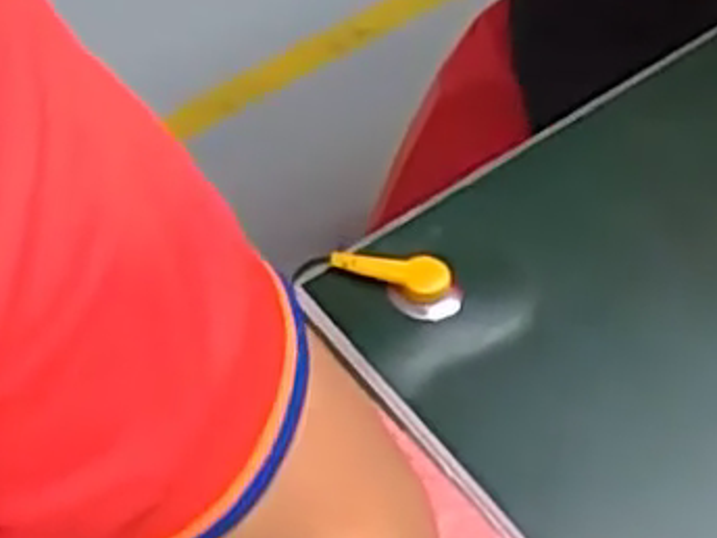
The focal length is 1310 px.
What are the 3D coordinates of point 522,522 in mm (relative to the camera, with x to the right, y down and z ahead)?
(50, 78, 418)

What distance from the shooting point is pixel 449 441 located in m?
0.43

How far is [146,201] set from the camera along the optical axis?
0.26m

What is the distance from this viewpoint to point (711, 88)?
0.52m

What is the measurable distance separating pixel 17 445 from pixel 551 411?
9.11 inches

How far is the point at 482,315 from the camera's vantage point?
1.502 feet

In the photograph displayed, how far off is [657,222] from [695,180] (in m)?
0.03

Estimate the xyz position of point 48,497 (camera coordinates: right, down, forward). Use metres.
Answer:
(-0.062, 0.045, 0.261)

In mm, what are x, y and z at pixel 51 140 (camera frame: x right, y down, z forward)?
(-56, -23, 233)

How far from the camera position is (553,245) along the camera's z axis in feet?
1.58

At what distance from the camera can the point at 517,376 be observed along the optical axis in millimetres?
448

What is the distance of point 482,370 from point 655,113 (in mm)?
138

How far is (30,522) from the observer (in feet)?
0.87

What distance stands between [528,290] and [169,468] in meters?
0.22

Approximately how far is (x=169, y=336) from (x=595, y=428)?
21.8 cm

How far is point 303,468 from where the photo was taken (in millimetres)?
315

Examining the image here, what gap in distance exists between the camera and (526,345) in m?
0.46
